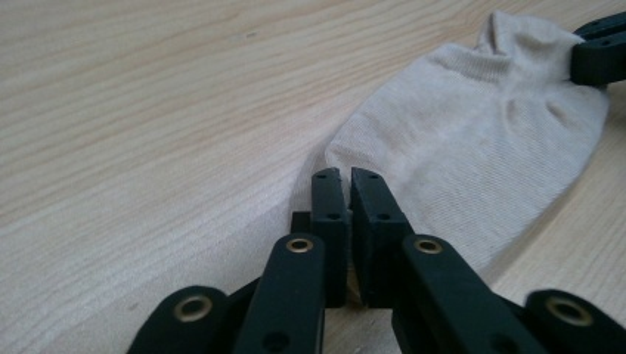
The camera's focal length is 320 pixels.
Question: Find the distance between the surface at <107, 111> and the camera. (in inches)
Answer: The depth is 5.4in.

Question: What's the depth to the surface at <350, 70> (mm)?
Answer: Roughly 171mm from the viewpoint.

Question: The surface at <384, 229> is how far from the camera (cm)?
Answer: It's 7.3cm away.

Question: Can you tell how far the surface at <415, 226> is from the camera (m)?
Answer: Somewhere near 0.099m.

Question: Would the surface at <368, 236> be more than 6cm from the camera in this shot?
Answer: Yes

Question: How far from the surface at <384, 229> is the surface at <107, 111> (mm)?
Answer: 131mm

